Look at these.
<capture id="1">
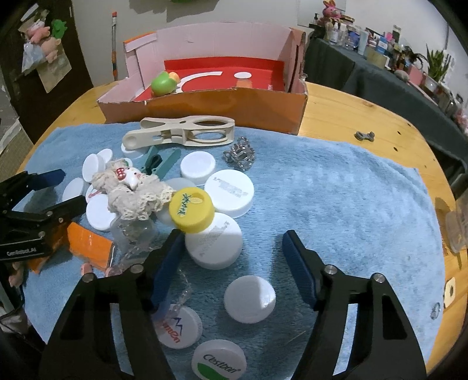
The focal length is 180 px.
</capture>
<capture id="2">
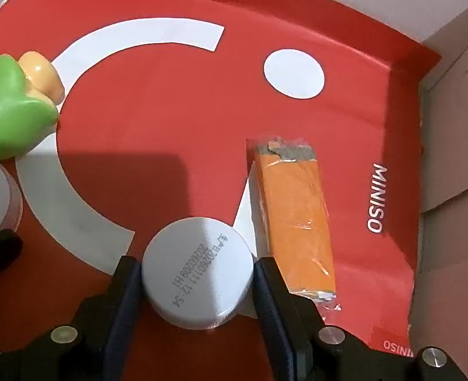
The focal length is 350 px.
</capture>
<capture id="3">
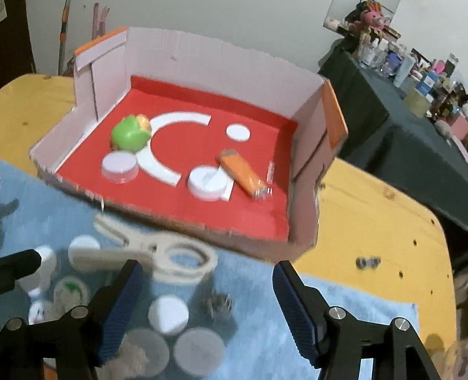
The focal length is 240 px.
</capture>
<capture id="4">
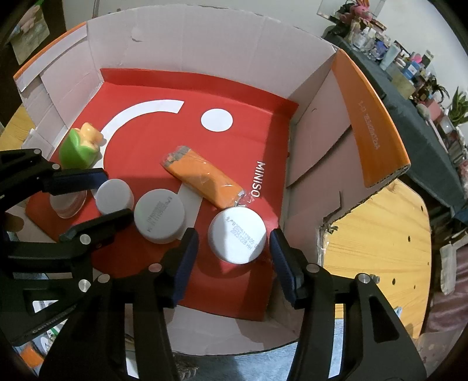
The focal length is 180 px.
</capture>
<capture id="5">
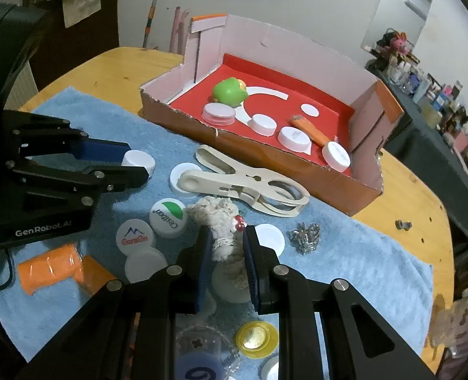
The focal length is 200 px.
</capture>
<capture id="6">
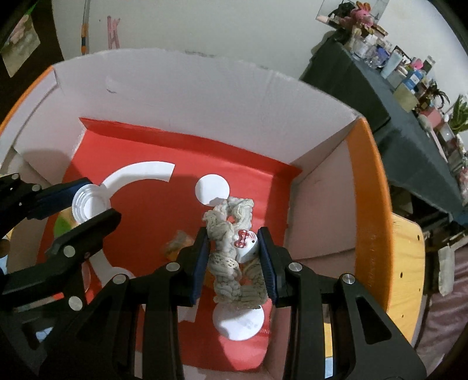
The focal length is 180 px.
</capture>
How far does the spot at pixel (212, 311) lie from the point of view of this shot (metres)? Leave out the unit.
0.12
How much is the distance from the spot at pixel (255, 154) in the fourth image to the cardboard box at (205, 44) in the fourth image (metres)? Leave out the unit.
0.12
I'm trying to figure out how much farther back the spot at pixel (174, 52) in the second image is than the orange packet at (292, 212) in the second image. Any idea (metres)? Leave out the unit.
0.04
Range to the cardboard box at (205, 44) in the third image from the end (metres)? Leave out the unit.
0.13
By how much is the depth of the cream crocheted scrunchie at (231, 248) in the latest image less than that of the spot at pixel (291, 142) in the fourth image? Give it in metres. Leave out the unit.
0.08
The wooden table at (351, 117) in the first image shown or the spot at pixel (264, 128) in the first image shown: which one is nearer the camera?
spot at pixel (264, 128) in the first image shown
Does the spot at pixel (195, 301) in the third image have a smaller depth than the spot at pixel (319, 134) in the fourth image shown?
no
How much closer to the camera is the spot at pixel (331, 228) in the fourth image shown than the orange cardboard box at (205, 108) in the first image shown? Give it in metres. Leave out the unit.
0.08
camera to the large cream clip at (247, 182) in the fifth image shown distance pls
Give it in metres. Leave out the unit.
0.16
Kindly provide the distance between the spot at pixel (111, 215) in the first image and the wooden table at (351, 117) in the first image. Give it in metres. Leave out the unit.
0.35
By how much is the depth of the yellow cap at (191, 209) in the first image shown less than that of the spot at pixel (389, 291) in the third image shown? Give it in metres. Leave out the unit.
0.13
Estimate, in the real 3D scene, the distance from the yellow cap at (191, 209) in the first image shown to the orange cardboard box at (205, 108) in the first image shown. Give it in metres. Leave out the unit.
0.12
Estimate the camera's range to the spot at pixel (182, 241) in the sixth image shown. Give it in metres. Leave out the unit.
0.14
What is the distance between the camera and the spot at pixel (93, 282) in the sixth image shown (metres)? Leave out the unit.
0.11
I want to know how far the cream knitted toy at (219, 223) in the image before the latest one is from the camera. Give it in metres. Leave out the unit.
0.12
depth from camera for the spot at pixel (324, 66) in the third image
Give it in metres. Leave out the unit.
0.99
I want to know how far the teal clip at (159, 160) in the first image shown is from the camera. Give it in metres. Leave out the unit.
0.16
